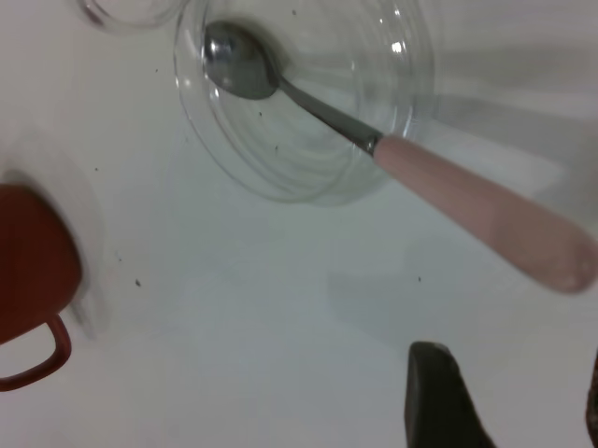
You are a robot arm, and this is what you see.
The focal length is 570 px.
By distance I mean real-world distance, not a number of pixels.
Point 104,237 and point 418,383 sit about 10 inches from each other.
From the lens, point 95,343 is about 16 inches away.
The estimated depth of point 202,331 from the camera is 12 inches.
